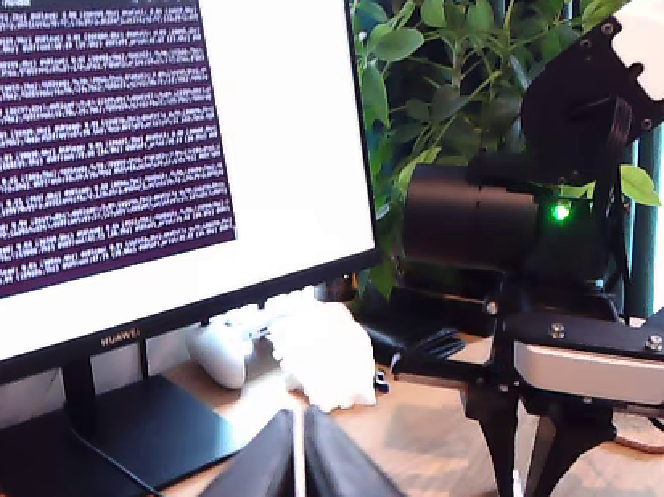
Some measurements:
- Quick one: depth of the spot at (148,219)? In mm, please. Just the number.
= 547
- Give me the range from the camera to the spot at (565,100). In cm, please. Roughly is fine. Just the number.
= 40
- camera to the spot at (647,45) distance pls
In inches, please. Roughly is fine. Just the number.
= 15
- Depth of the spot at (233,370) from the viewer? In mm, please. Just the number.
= 692
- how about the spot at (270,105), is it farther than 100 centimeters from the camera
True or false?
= false
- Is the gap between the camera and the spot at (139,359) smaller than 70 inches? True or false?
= true
